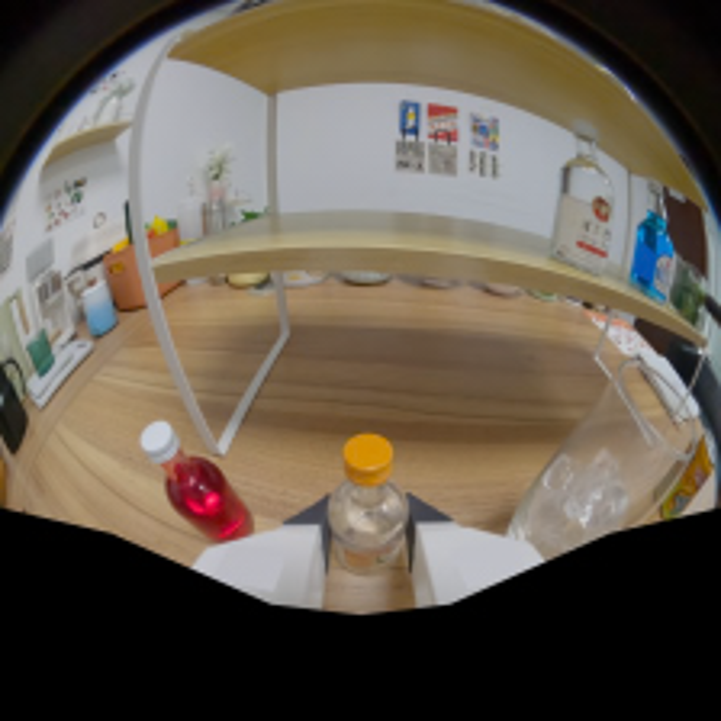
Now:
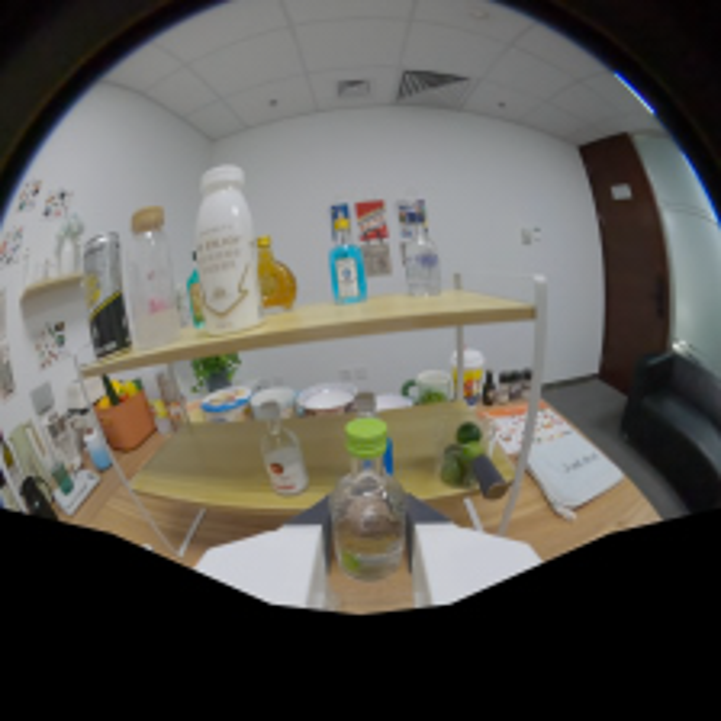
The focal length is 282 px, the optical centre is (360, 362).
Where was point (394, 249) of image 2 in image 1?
[462, 154]
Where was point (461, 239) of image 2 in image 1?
[530, 165]
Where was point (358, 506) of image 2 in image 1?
moved
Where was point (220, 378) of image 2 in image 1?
hidden
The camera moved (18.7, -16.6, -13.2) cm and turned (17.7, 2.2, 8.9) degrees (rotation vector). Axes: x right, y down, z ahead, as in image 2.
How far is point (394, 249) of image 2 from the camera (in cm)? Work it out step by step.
In image 1: (462, 154)
Lens distortion: too large to triangulate
Depth ≈ 188.7 cm
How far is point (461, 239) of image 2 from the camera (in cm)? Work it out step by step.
In image 1: (530, 165)
Lens distortion: too large to triangulate
Depth ≈ 185.9 cm
